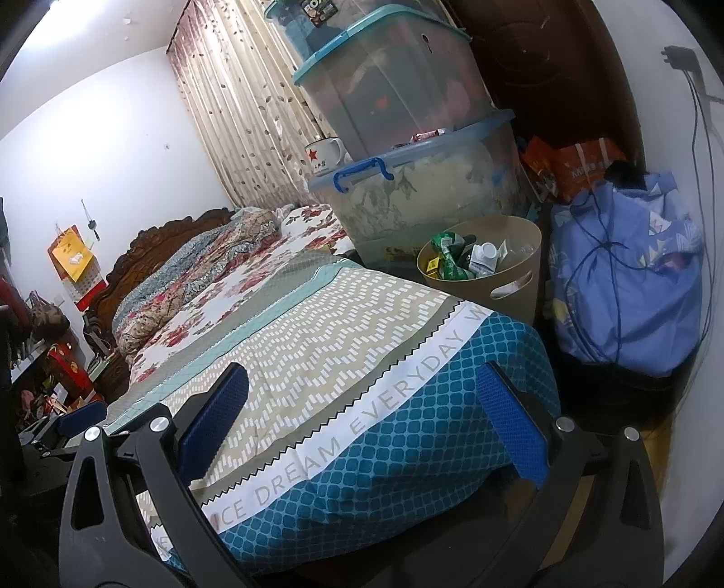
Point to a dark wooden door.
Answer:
(556, 72)

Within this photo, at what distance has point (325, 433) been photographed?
8.96 inches

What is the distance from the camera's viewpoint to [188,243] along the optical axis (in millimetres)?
2029

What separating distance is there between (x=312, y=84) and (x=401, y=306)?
0.586 m

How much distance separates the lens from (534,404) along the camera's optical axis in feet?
0.245

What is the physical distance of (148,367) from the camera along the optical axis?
0.807 metres

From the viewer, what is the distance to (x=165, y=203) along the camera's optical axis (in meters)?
1.970

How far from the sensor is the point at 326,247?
0.980 meters

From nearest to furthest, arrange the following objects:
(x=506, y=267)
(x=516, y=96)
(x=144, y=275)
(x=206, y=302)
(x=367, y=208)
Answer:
(x=506, y=267) → (x=367, y=208) → (x=516, y=96) → (x=206, y=302) → (x=144, y=275)

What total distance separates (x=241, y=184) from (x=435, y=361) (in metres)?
2.396

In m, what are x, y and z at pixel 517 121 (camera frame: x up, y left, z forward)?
(0.739, -0.678, 0.915)

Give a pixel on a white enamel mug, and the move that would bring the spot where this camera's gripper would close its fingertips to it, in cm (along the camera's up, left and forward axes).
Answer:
(323, 156), offset (37.1, 9.6, 50.4)

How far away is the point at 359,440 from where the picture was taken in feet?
0.668

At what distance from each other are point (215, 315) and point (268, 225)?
2.739 feet

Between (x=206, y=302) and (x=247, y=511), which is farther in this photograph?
(x=206, y=302)

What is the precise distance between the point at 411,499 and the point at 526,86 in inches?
53.39

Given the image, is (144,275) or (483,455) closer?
(483,455)

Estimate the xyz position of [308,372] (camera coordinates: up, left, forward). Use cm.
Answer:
(-9.5, 6.3, 31.3)

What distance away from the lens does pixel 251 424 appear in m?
0.268

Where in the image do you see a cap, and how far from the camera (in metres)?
(488, 248), 0.399 metres
